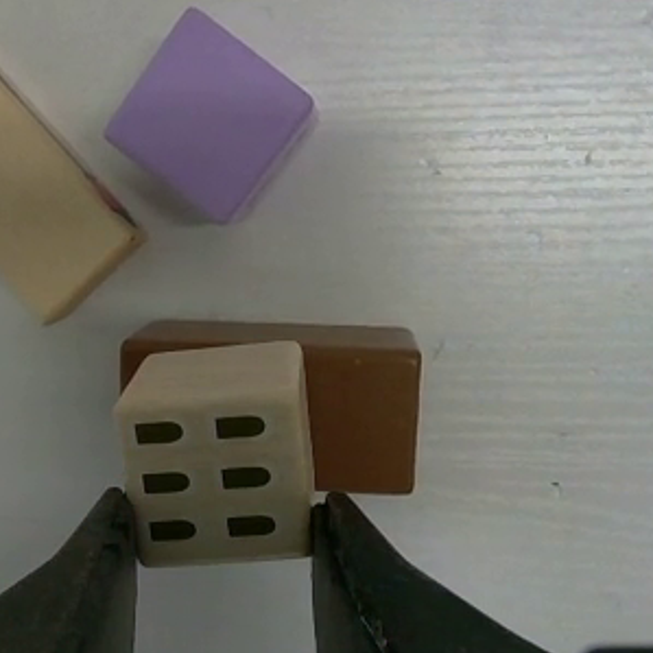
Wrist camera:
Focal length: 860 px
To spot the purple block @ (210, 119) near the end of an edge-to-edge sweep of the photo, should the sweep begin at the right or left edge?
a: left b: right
b
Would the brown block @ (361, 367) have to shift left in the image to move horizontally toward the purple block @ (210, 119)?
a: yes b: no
a
